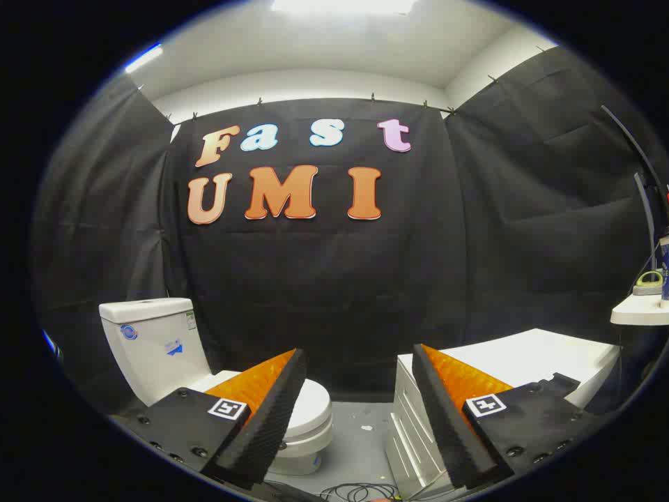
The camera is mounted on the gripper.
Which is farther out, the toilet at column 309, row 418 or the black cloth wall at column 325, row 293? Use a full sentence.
Of the toilet at column 309, row 418 and the black cloth wall at column 325, row 293, the camera is farther from the black cloth wall.

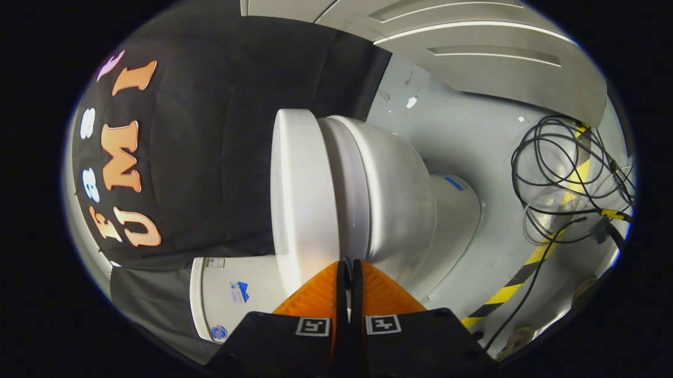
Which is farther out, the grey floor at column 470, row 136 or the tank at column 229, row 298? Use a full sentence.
Of the grey floor at column 470, row 136 and the tank at column 229, row 298, the camera is farther from the grey floor.

